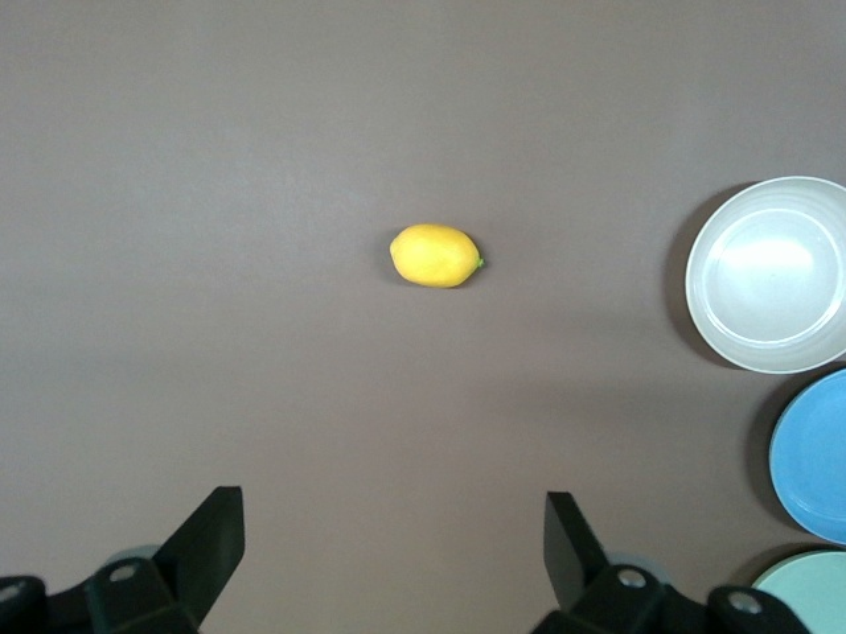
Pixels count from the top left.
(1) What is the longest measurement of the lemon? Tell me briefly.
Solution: 9 cm or so.
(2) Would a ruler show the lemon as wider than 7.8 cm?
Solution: No
